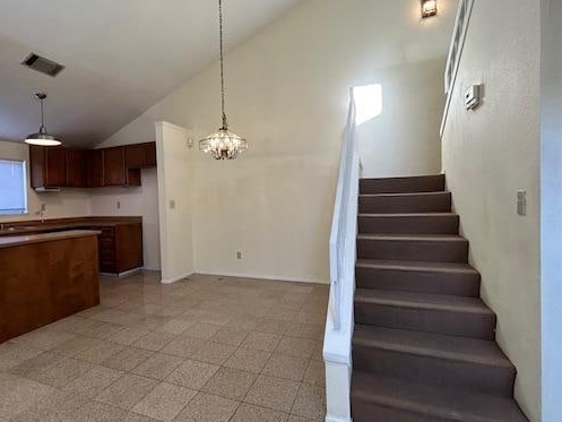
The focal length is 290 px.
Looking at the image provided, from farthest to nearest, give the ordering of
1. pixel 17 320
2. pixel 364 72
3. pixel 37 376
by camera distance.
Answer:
pixel 364 72 → pixel 17 320 → pixel 37 376

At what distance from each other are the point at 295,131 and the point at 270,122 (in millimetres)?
437

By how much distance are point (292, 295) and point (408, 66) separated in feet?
11.4

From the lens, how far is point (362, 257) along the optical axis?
9.09 ft

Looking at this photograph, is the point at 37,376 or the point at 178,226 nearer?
the point at 37,376

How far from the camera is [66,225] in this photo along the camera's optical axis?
4903 mm

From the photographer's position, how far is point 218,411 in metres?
1.83

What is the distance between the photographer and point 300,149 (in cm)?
450

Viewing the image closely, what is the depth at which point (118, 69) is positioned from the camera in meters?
3.93

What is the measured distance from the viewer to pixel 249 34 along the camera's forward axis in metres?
4.55

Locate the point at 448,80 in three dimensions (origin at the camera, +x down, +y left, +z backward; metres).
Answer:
(-1.39, -1.76, -3.26)

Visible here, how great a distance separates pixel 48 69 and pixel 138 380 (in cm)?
377

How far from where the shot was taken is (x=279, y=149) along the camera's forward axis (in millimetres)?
4581

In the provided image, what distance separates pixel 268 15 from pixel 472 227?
157 inches

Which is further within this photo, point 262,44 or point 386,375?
point 262,44

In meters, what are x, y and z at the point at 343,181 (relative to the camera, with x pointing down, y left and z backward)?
(-0.23, -0.46, -2.27)

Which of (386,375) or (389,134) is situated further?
(389,134)

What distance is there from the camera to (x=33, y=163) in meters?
4.75

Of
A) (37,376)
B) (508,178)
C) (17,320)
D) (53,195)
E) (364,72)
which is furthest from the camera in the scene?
(53,195)

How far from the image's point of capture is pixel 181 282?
4.59m

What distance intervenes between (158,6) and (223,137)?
1.89 meters

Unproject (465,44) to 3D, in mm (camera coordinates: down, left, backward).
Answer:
(-1365, -1492, -2515)

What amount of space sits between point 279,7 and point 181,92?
210cm
